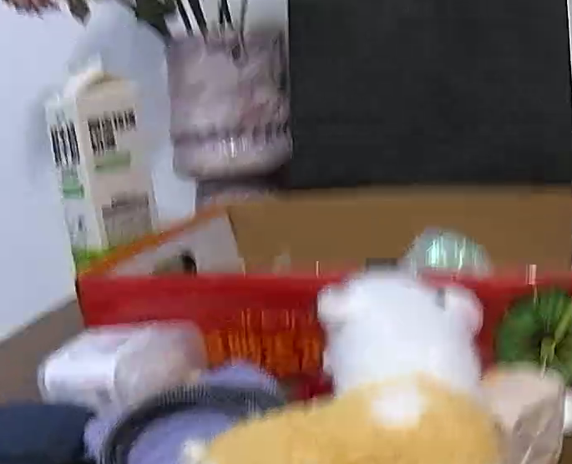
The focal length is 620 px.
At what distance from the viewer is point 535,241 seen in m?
0.471

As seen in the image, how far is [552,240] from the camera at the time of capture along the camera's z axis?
467 millimetres

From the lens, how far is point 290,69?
56.7 cm

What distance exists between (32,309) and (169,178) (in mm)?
370

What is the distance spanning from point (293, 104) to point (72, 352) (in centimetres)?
32.2

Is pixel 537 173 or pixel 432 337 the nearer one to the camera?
pixel 432 337

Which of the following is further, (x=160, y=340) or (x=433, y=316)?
(x=160, y=340)

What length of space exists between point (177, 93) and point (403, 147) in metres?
0.231

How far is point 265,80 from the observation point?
0.599 metres

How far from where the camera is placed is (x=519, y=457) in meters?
0.221

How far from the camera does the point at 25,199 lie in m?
0.902

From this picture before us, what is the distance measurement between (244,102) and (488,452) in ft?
1.551

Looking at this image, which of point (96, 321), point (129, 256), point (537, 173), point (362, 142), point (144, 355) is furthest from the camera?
point (362, 142)

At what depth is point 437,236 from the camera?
0.403 meters

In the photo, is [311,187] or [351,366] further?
[311,187]

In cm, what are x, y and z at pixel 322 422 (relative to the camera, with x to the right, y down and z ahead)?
(1.1, 6.0, 18.8)

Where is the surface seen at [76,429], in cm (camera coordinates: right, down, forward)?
(-10.5, 9.1, 28.1)

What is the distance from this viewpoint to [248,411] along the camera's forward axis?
0.279 m

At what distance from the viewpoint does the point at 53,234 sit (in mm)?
893

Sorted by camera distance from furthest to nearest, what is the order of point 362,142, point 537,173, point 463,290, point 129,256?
point 362,142
point 537,173
point 129,256
point 463,290

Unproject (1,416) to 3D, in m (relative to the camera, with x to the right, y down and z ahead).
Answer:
(-0.152, 0.087, 0.292)

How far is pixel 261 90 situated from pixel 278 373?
33.5 centimetres

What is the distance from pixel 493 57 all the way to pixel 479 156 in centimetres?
8.9
